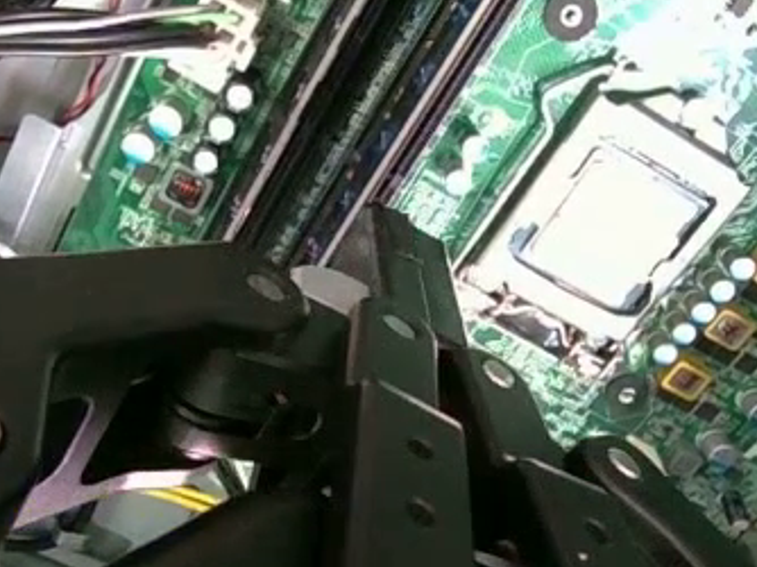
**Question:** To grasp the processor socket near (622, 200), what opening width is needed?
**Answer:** 4.8 centimeters

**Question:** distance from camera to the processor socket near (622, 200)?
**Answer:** 21.8 centimeters

